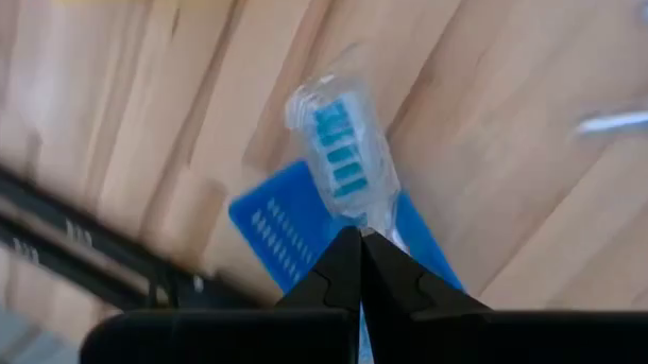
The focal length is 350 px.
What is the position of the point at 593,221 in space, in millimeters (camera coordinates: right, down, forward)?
(200, 29, 250)

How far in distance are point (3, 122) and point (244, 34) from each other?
0.253m

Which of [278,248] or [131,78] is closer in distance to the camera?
[278,248]

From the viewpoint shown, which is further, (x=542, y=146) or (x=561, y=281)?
(x=561, y=281)

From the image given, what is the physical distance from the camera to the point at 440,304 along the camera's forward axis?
0.196ft

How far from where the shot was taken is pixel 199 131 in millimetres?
288

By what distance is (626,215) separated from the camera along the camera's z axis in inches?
9.64

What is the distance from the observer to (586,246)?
10.11 inches

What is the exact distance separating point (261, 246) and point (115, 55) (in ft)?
0.652

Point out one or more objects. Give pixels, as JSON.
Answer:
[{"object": "wrapped toothbrush", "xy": [342, 160]}]

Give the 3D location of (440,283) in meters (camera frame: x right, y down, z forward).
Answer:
(0.023, 0.020, 0.068)

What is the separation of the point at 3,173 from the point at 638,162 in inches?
21.24

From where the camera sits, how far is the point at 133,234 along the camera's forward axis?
1.093 ft

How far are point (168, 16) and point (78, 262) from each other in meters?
0.255

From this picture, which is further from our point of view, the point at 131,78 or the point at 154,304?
the point at 154,304

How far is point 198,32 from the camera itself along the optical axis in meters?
0.263

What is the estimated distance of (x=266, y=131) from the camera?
0.277 m

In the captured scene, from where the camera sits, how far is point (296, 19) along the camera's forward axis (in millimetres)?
248
